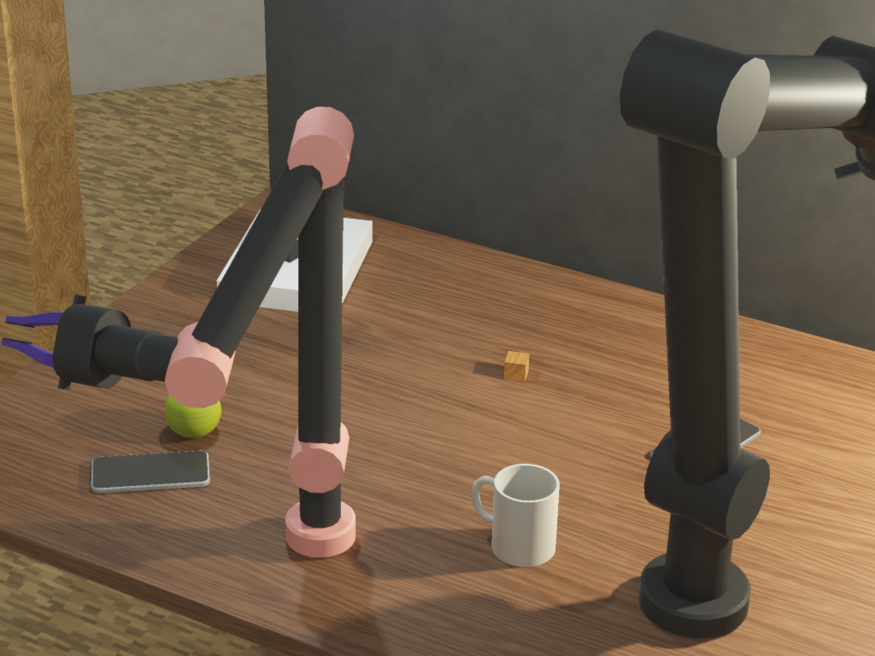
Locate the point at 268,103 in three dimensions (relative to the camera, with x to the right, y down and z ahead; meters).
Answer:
(-0.280, -0.372, 3.159)

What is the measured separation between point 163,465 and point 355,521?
29.6 cm

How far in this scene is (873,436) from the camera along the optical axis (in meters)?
2.606

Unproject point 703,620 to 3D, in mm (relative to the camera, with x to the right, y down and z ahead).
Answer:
(311, 341, 2223)

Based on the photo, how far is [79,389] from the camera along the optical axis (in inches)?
105.22

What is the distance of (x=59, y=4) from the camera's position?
11.869 ft

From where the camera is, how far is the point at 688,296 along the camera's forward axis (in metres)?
1.970

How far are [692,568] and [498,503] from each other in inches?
10.02

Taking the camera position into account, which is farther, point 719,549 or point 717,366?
point 719,549

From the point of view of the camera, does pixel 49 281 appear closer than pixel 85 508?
No

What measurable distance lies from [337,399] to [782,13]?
0.883 metres

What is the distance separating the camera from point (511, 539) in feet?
7.656

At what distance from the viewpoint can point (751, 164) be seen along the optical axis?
278.2 cm

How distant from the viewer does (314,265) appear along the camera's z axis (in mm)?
2158

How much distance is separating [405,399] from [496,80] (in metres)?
0.562

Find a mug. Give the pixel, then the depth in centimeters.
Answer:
[521,513], 230.9 centimeters

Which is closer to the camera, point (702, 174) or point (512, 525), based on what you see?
point (702, 174)

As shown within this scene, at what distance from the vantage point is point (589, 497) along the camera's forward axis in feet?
8.122
